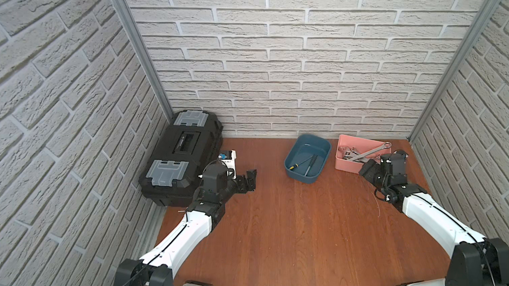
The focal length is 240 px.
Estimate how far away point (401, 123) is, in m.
1.203
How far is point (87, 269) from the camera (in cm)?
68.6
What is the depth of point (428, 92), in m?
1.068
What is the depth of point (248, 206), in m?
0.987
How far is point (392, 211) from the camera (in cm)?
97.7
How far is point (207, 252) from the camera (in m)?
0.872
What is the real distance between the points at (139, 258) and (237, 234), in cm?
48.1
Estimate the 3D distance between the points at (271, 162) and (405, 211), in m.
0.641
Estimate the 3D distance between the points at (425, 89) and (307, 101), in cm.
51.4
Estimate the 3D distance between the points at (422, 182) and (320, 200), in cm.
47.2
